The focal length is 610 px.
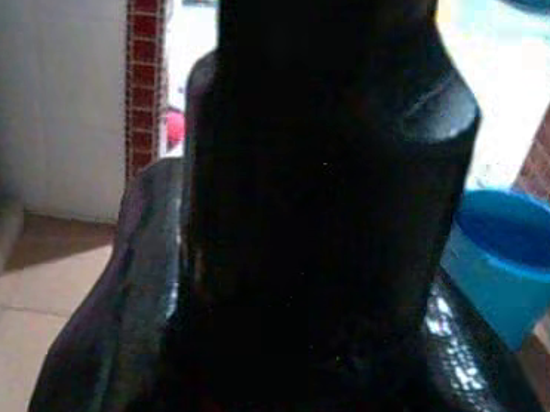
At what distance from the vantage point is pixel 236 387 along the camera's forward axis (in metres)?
0.06

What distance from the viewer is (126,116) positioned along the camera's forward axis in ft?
3.81

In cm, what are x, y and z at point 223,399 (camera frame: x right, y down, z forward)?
(-0.5, 2.0, 6.2)

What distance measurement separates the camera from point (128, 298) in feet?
0.21

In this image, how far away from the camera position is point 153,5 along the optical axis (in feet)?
3.42

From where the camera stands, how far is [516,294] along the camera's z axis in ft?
3.47

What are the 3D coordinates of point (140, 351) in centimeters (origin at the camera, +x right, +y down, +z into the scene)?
(-1.3, 1.4, 5.9)

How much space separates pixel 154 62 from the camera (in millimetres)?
1101

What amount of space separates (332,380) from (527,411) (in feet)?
0.06

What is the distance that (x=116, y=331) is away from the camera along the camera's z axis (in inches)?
2.38

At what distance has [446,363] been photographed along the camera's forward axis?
64 mm

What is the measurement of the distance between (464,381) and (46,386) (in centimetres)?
4.1

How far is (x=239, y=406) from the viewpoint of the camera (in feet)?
0.20

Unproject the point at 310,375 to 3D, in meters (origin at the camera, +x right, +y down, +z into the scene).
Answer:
(0.003, 0.016, 0.060)
